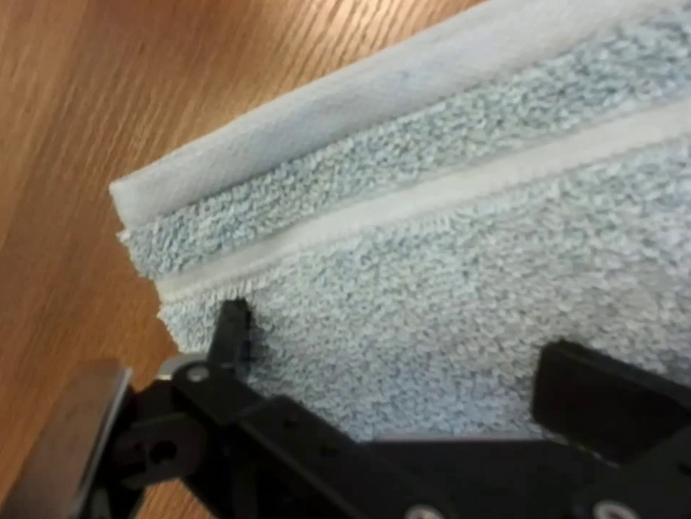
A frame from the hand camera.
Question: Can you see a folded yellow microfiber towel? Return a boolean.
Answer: false

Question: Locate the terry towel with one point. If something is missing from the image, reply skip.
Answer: (465,274)

